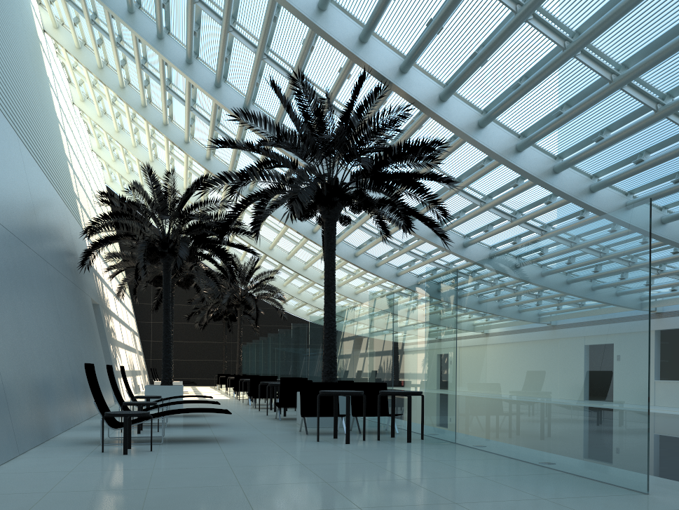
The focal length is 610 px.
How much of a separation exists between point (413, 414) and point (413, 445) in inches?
81.7

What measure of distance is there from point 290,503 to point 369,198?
8.66 m

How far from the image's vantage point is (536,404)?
22.8ft

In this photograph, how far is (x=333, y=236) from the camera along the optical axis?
493 inches

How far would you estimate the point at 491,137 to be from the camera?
13194 millimetres

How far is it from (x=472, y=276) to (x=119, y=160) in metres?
31.1

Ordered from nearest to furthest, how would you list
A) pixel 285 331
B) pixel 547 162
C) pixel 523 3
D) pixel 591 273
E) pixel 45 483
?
1. pixel 45 483
2. pixel 591 273
3. pixel 523 3
4. pixel 547 162
5. pixel 285 331

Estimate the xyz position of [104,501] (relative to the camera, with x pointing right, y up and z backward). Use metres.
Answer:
(-1.90, -1.96, -4.66)

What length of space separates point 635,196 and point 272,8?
8.73 meters

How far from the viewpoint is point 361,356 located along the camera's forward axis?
1393cm

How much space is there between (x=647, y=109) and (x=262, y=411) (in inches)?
425

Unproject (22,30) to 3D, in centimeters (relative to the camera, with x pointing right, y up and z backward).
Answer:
(-832, 576, -1740)

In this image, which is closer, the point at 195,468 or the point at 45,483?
the point at 45,483

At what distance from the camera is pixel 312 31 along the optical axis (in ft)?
44.1

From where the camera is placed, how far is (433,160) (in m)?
13.3

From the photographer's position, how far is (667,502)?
482cm

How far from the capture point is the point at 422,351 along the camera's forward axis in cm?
1044

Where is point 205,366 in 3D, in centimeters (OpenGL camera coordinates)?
(-905, -745, -4065)

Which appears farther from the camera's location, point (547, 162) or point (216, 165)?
point (216, 165)

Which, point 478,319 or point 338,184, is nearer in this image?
point 478,319

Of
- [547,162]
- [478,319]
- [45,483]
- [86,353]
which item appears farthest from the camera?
[86,353]

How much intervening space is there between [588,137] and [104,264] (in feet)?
65.8

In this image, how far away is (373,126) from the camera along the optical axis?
450 inches
